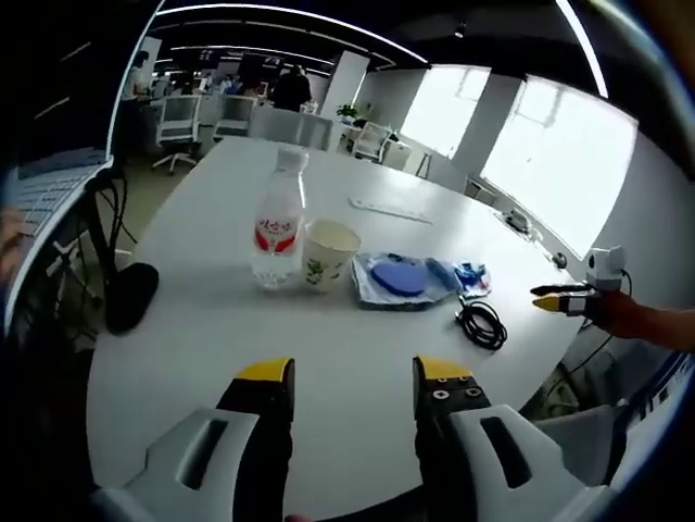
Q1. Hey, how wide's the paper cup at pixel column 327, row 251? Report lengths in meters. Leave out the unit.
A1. 0.060

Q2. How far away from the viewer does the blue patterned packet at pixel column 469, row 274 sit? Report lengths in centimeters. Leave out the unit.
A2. 46.8

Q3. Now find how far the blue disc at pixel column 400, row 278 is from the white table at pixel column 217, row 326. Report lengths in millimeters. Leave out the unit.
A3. 284

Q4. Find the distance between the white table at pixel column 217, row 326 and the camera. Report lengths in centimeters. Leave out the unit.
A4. 21.4

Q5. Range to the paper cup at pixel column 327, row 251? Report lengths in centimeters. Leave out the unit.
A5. 26.5

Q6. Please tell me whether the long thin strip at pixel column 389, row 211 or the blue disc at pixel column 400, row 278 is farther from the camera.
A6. long thin strip

